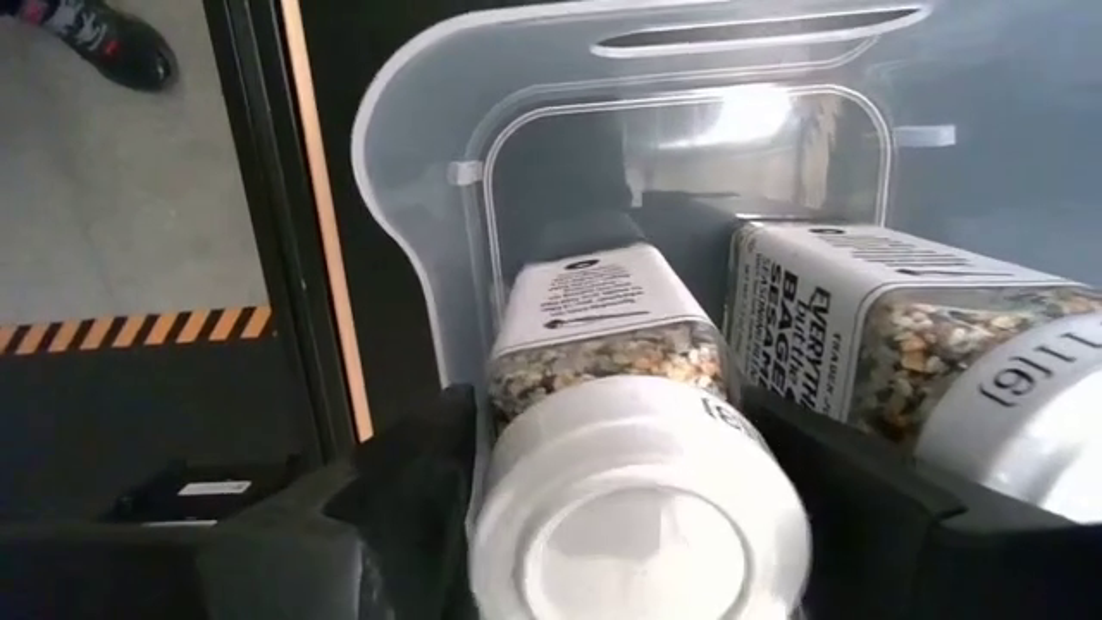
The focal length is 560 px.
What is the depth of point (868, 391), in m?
0.10
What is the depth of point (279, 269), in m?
0.18
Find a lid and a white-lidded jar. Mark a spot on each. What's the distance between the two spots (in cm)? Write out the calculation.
Lid: pixel (1011, 431), depth ~ 7.1 cm
White-lidded jar: pixel (641, 526), depth ~ 7.0 cm
Offset in the image plane ~ 4.9 cm
Depth offset = 7.1 - 7.0 = 0.1 cm
Distance = sqrt(offset in the image plane**2 + depth offset**2) = sqrt(4.9**2 + 0.1**2) = 4.9 cm
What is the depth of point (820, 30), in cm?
15.7
